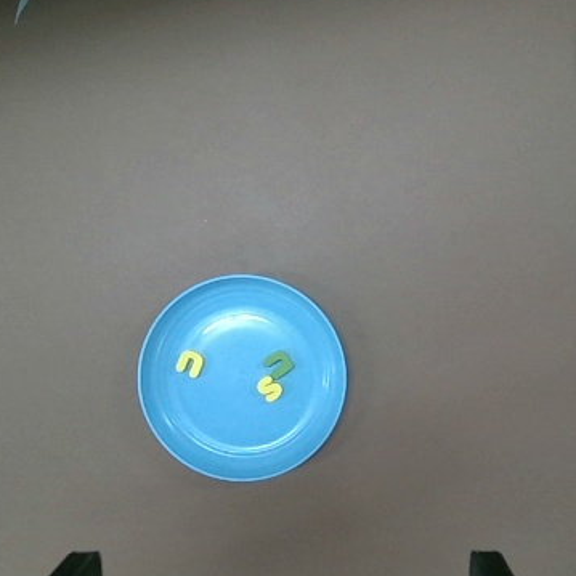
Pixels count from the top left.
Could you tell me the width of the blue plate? Roughly 196 millimetres.
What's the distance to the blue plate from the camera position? Roughly 607 millimetres.
